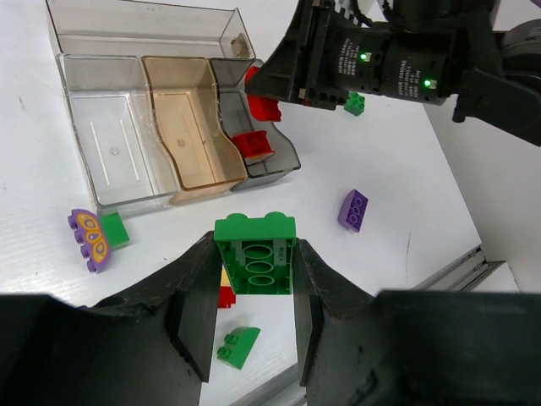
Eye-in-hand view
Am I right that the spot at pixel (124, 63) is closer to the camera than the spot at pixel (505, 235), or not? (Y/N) Y
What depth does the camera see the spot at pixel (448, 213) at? The depth is 67.3 centimetres.
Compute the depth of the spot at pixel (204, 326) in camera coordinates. It's about 10.8 centimetres away.
